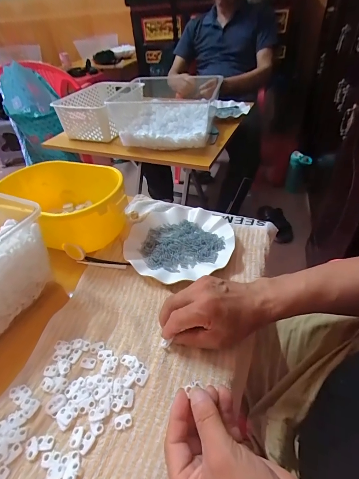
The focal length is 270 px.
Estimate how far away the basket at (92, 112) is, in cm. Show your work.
Edges: (69, 138), (132, 83)
Actual size ≈ 30.2 cm
Size in pixels = √((132 − 69)² + (138 − 83)²) = 84 px
Depth = focal length × actual size ÷ size in pixels = 270 × 30.2 ÷ 84 = 97.1 cm
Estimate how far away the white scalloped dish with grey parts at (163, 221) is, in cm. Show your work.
Edges: (123, 246), (234, 246)
Actual size ≈ 19.7 cm
Size in pixels = 234 − 123 = 111 px
Depth = focal length × actual size ÷ size in pixels = 270 × 19.7 ÷ 111 = 47.9 cm
